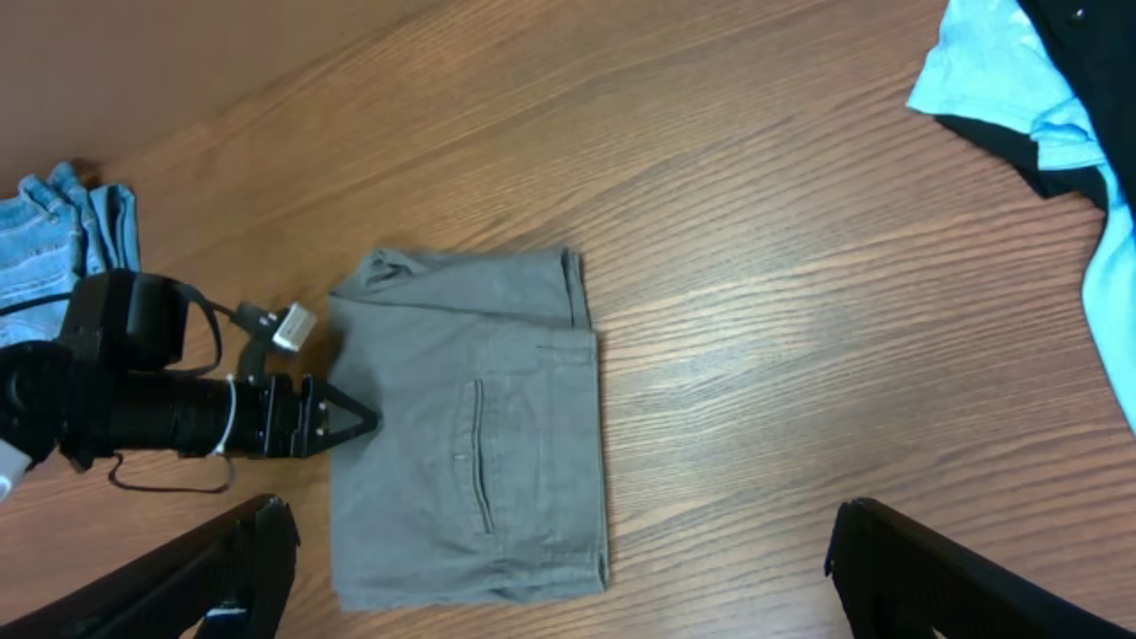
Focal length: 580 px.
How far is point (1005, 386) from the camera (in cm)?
39.9
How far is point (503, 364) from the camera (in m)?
0.515
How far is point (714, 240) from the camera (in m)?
0.477
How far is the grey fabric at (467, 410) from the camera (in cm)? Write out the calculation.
Real size ≈ 30.2 cm
Edge pixels: (464, 256), (471, 602)
Apparent size = √((471 − 464)² + (602 − 256)²) = 346 px
Distance = focal length × real size / apparent size = 580 × 30.2 / 346 = 50.6 cm
